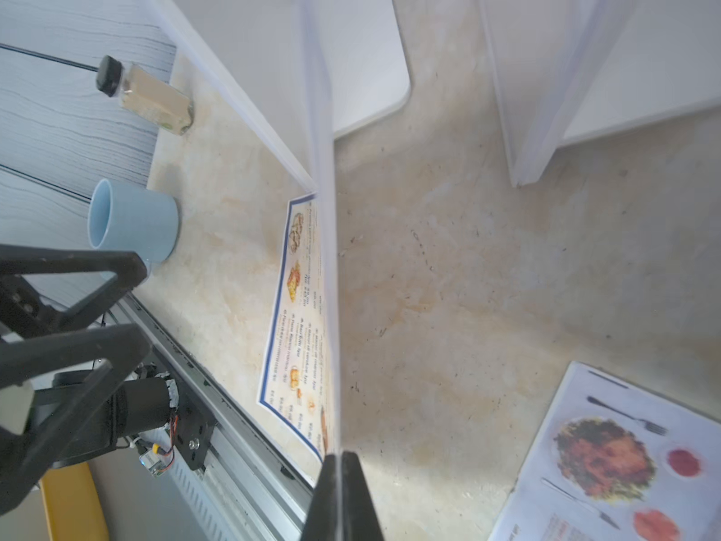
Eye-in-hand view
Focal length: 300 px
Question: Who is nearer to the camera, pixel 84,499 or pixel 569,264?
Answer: pixel 569,264

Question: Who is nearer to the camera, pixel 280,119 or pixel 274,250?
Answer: pixel 280,119

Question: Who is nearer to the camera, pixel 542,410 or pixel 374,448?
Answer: pixel 542,410

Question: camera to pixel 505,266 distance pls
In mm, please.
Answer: 196

